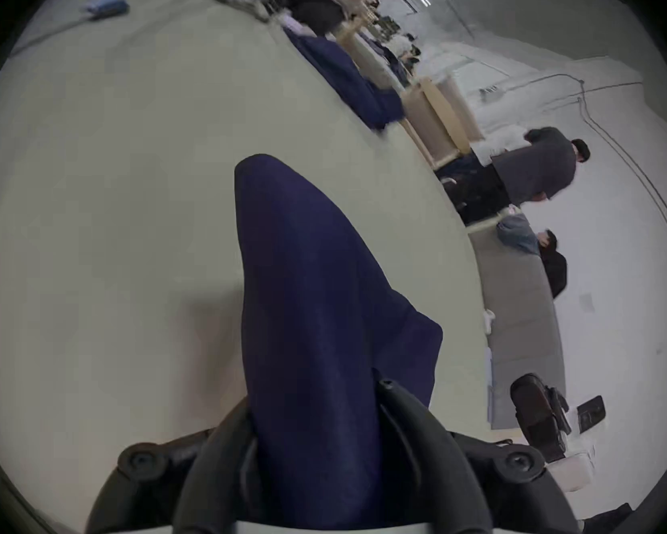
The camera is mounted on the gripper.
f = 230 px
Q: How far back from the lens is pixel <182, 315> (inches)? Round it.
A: Approximately 5 in
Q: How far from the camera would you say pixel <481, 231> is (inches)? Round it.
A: Approximately 48 in
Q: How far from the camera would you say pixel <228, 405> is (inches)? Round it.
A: Approximately 5 in
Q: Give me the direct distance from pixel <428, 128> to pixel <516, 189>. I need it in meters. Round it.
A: Approximately 0.90 m
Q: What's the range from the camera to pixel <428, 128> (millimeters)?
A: Approximately 1115 mm
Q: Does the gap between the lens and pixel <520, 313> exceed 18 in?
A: Yes
